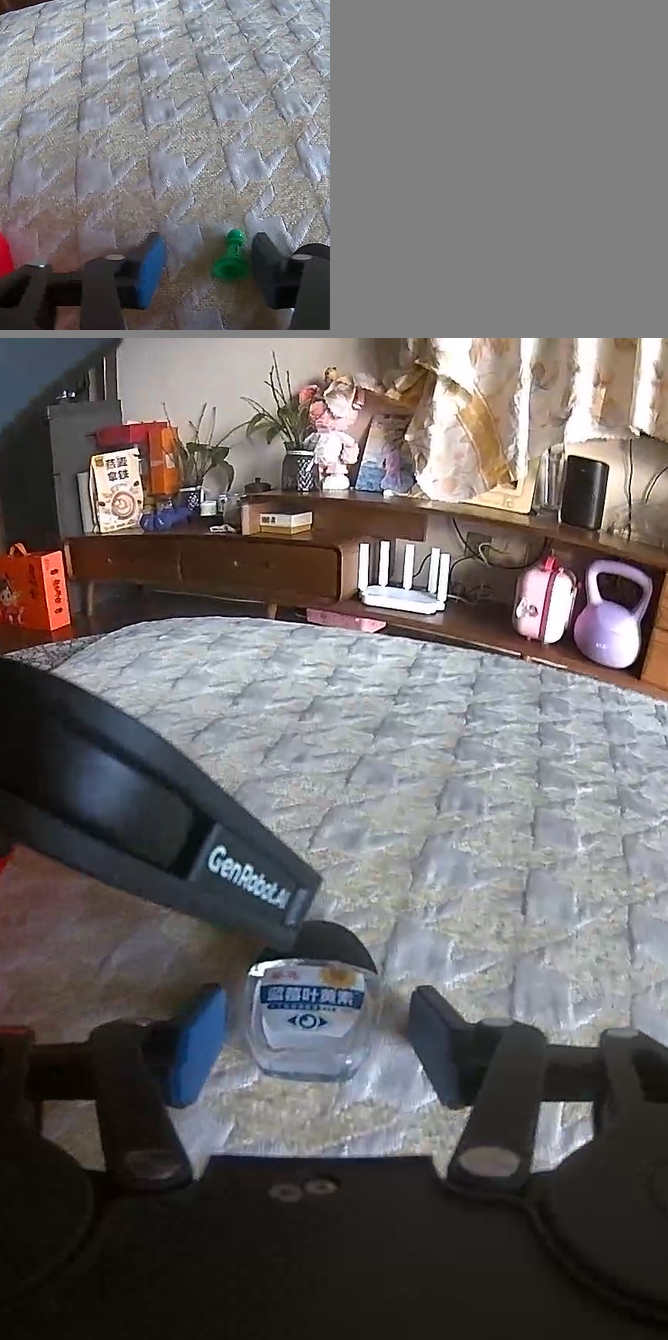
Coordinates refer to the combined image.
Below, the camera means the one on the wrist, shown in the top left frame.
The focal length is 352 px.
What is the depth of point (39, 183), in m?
0.187
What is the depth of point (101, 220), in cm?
17.6
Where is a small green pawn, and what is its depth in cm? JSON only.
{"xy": [229, 256], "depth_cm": 15.8}
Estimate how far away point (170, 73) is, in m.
0.244
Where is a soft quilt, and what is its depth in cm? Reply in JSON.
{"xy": [211, 108], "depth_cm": 22.5}
